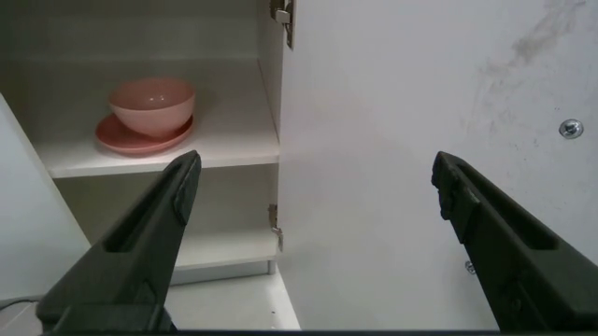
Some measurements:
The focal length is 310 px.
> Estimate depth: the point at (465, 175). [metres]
0.106
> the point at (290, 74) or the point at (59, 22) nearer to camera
point at (290, 74)
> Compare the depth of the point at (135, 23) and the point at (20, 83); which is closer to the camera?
point at (20, 83)
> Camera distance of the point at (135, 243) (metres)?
0.084
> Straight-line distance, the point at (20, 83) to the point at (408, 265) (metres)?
0.825
